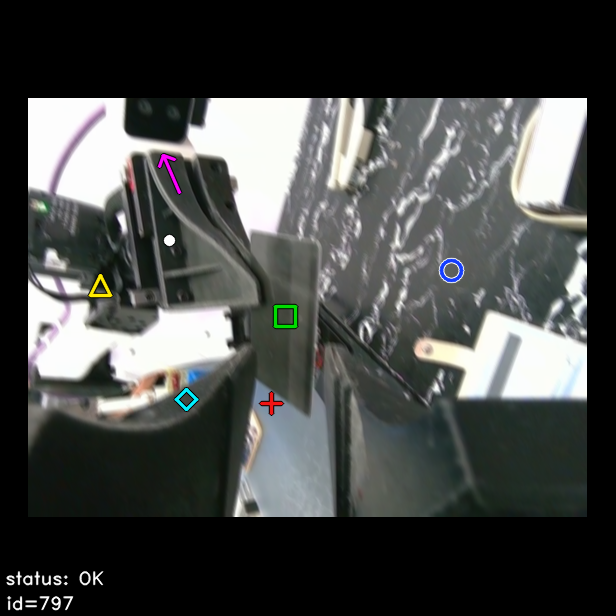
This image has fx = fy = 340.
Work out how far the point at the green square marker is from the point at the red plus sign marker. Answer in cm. approx. 60.4 cm
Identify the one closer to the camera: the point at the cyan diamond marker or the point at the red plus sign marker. the point at the cyan diamond marker
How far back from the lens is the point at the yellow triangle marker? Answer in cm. approx. 30.0 cm
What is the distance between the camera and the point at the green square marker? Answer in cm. approx. 17.0 cm
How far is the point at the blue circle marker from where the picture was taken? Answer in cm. approx. 36.3 cm
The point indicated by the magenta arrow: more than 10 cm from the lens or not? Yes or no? yes
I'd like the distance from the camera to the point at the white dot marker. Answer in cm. approx. 21.7 cm
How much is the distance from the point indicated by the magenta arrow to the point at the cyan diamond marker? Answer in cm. approx. 18.3 cm
